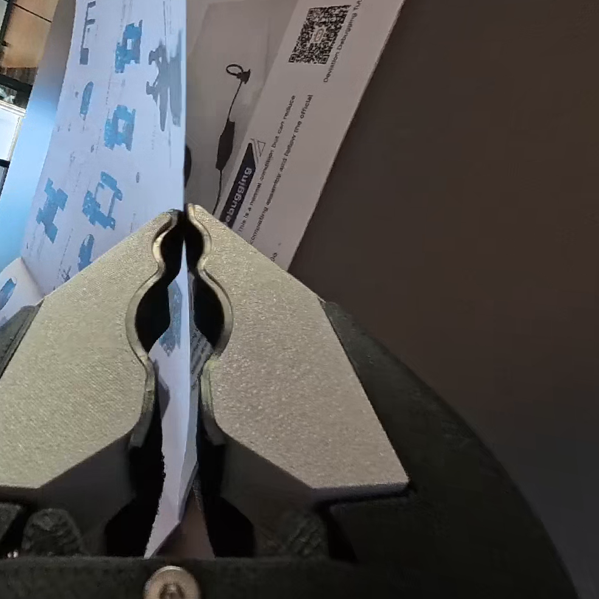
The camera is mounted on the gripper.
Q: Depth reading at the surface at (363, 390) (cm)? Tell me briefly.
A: Close to 8.4 cm.
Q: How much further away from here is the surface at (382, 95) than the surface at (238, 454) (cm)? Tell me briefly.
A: 8.0 cm.
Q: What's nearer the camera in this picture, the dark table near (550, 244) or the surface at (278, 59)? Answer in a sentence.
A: The dark table near (550, 244) is closer.
